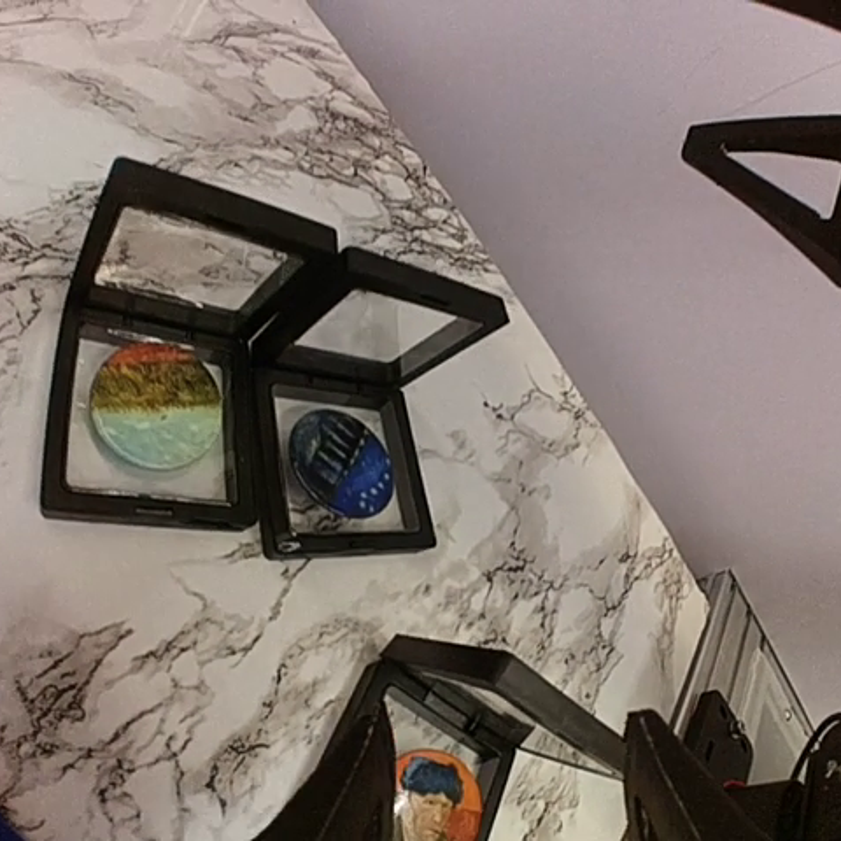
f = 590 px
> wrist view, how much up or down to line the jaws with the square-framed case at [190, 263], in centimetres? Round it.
Up by 6 centimeters
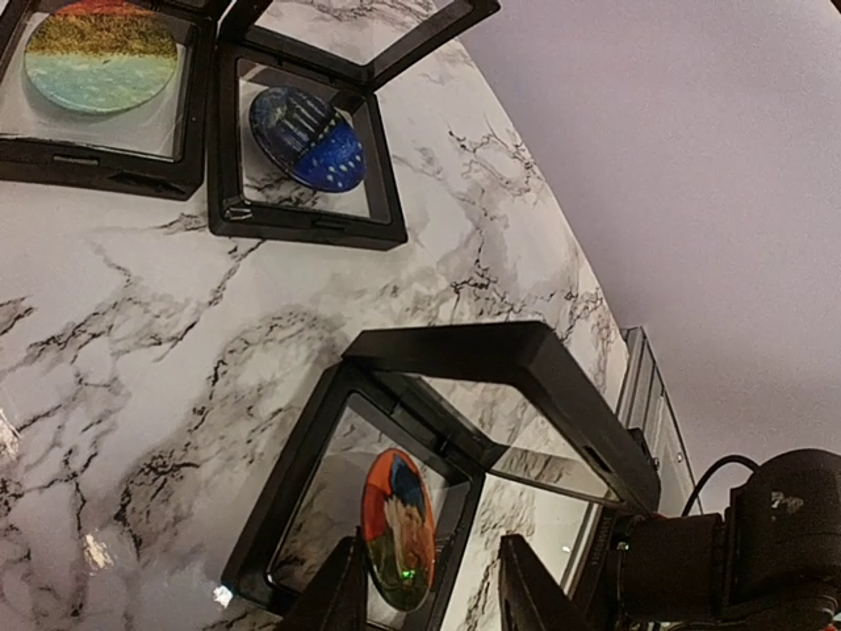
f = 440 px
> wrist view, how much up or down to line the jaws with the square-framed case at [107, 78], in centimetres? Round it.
Up by 11 centimeters
